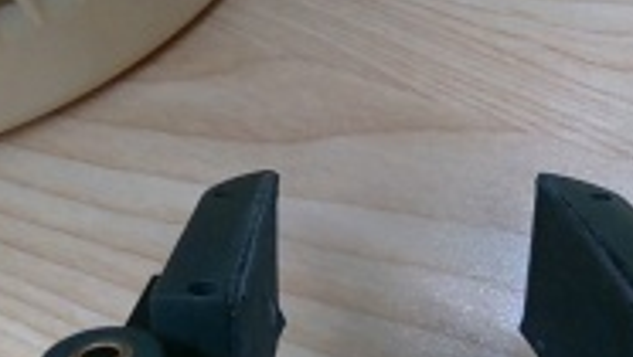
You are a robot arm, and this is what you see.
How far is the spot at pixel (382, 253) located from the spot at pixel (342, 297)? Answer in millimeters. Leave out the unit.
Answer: 11
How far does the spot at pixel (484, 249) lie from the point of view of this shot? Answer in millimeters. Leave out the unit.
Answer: 127
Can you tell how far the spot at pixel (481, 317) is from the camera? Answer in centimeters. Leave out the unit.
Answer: 12.0
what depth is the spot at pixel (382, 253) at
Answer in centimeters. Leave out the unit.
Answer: 13.0
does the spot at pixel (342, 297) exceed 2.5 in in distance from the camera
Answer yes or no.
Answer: yes
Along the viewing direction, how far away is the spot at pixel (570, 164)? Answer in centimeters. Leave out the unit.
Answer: 13.4
